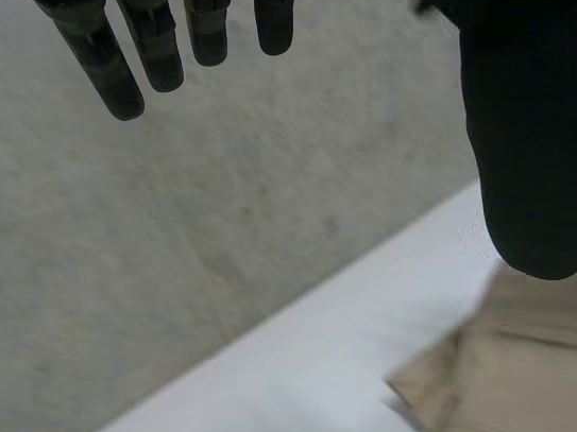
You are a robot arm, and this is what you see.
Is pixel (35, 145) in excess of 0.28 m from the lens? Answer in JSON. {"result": true}
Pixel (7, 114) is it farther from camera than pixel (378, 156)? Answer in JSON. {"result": false}
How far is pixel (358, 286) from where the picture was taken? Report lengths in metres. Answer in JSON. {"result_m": 0.568}
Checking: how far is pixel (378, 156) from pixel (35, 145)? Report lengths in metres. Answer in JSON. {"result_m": 0.498}
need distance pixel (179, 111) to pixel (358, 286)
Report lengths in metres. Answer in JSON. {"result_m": 0.339}
